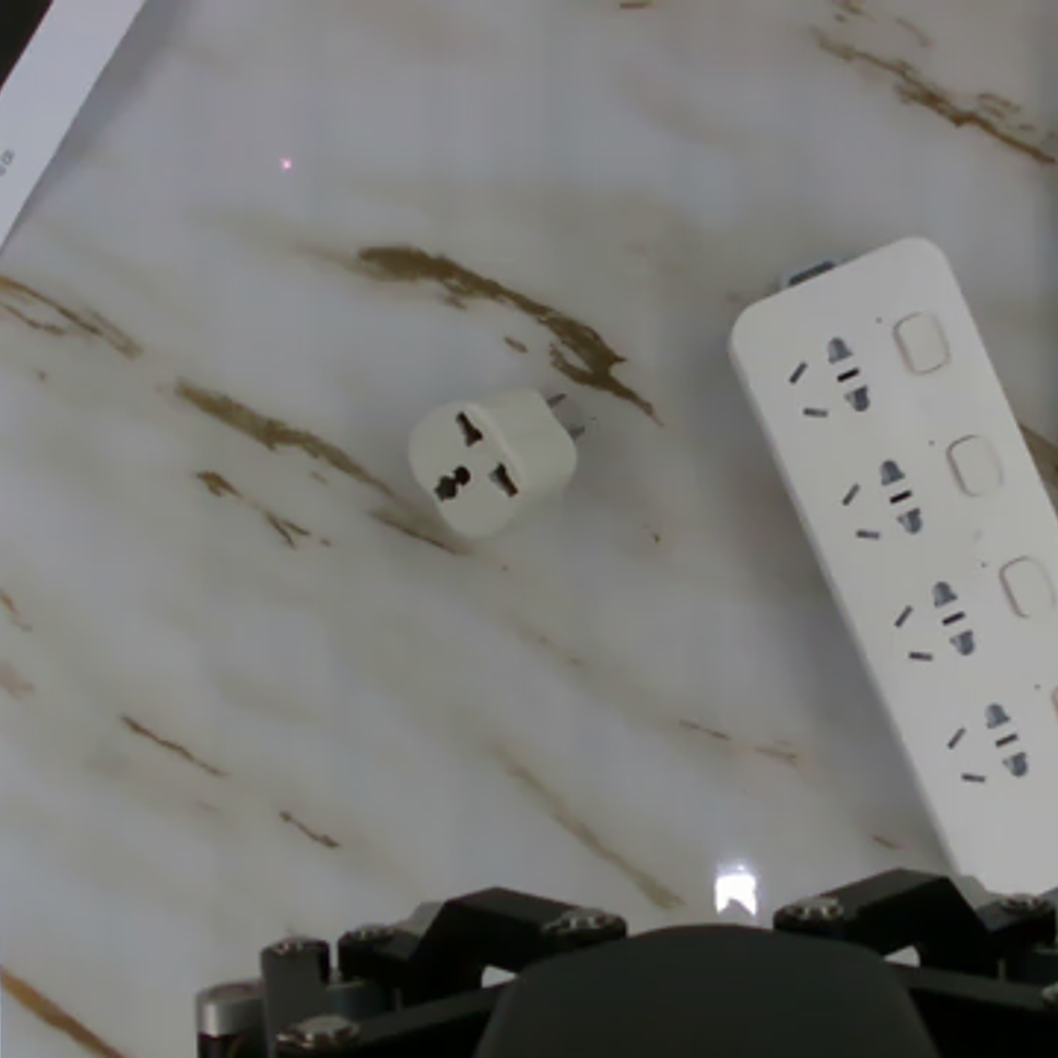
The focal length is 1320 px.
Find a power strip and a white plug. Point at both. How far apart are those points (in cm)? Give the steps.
Power strip: at (862, 362), depth: about 41.8 cm
White plug: at (489, 445), depth: about 40.3 cm
Difference across the image: about 11.8 cm
Depth difference = 41.8 - 40.3 = 1.5 cm
Distance = sqrt(difference across the image^2 + depth difference^2) = sqrt(11.8^2 + 1.5^2) = 11.9 cm
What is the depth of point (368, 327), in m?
0.443
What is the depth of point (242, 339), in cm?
44.2
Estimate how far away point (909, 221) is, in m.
0.446
